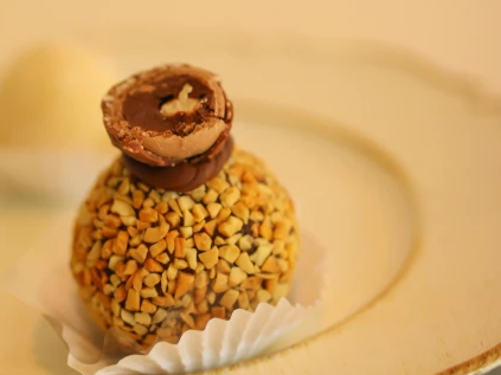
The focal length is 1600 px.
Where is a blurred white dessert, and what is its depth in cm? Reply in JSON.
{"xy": [51, 99], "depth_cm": 36.3}
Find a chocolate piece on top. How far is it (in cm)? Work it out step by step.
Position in the image: (171, 123)
Endpoints: (107, 94), (230, 152)
Span in the image = √((230 − 107)² + (152 − 94)²) = 136 px
True span ≈ 2.4 cm
Distance = focal length × true span ÷ span in the image = 1600 × 2.4 ÷ 136 = 28.2 cm
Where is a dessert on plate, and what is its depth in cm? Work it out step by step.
Position in the image: (178, 214)
Endpoints: (175, 340), (180, 65)
Span in the image = √((180 − 175)² + (340 − 65)²) = 275 px
True span ≈ 4.8 cm
Distance = focal length × true span ÷ span in the image = 1600 × 4.8 ÷ 275 = 27.9 cm
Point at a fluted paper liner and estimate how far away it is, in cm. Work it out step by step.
Position in the image: (193, 344)
Endpoints: (4, 285), (319, 325)
Span in the image = √((319 − 4)² + (325 − 285)²) = 318 px
True span ≈ 5.7 cm
Distance = focal length × true span ÷ span in the image = 1600 × 5.7 ÷ 318 = 28.7 cm
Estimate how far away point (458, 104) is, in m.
0.355
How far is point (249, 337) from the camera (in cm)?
27.6
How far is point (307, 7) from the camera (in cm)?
46.9
